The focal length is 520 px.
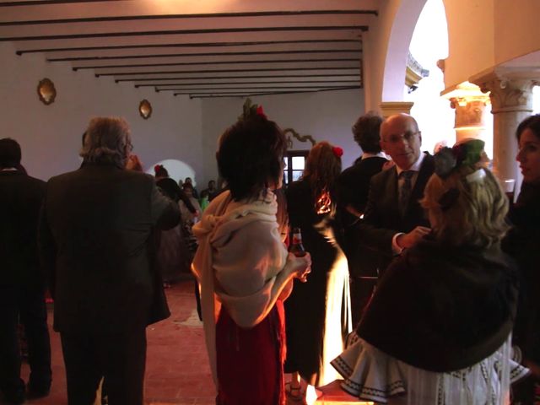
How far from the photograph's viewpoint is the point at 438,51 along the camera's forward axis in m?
13.3

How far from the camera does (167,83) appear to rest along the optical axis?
11.2 meters

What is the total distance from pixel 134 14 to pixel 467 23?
4214mm

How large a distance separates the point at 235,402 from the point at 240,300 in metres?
0.40

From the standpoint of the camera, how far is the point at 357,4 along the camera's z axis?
19.4 ft

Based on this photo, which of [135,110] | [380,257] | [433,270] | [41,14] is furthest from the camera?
[135,110]

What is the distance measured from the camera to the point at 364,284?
3166mm

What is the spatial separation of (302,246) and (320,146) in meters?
0.58

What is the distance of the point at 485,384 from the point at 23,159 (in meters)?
7.85

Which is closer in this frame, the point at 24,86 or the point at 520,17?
the point at 520,17

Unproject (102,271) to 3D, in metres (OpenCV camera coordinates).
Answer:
(-0.69, 0.28, 2.13)

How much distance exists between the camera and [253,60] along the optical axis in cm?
869

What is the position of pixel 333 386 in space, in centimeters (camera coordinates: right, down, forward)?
(41, 118, 330)

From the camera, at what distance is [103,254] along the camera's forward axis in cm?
212

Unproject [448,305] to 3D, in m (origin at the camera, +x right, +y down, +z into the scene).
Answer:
(0.47, 0.27, 1.35)

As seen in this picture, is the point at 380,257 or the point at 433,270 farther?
the point at 380,257

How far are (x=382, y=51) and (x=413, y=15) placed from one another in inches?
30.1

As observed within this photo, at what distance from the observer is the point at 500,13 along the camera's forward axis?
2.67 meters

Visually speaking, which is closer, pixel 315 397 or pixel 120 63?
pixel 315 397

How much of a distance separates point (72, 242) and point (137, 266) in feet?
0.92

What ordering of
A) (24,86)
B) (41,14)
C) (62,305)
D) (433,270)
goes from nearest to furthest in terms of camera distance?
(433,270) < (62,305) < (41,14) < (24,86)

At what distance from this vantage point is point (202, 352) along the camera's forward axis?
3961mm

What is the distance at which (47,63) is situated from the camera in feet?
27.7
